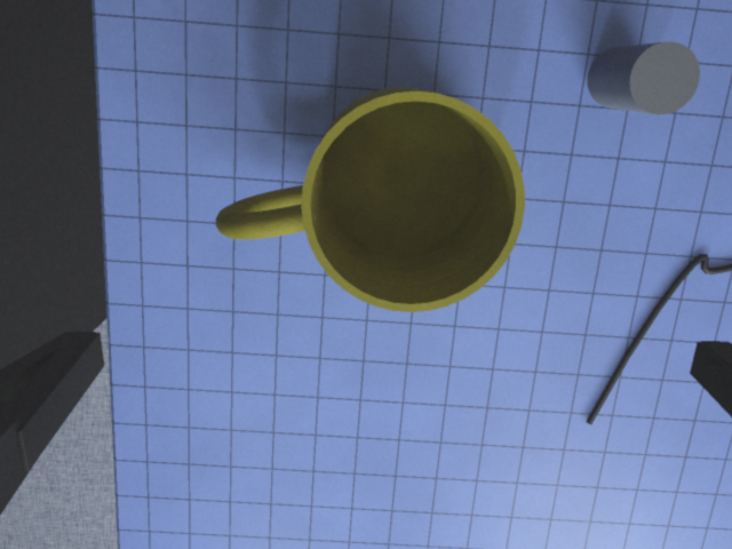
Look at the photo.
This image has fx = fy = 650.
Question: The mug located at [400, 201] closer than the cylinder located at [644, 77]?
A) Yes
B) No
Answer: B

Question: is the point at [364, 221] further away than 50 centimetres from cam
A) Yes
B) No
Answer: B

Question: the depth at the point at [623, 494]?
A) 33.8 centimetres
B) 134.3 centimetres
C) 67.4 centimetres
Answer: A

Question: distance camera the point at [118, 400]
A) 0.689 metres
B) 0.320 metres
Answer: B

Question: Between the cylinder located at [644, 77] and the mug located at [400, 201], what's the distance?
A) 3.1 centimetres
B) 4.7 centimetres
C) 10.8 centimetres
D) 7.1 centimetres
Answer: C

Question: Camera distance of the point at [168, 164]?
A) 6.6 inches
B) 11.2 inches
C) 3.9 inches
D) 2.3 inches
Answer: B

